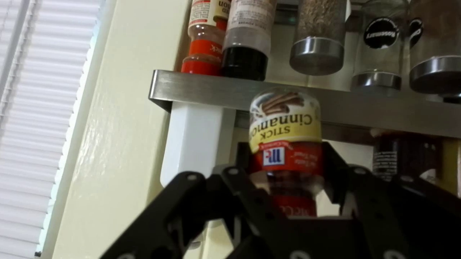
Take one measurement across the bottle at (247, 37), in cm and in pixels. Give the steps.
Physical size ≈ 4.0 cm
Opposite edges: (225, 35), (270, 40)
Size in pixels = √((270 - 225)² + (40 - 35)²) = 45 px
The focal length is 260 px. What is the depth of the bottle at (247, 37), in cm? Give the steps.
Distance from the camera = focal length · physical size / size in pixels = 260 · 4.0 / 45 = 23.1 cm
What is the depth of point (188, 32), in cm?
26.6
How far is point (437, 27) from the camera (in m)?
0.224
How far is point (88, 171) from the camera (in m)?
0.269
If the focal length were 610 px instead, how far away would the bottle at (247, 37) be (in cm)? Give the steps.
Distance from the camera = focal length · physical size / size in pixels = 610 · 4.0 / 45 = 54.2 cm
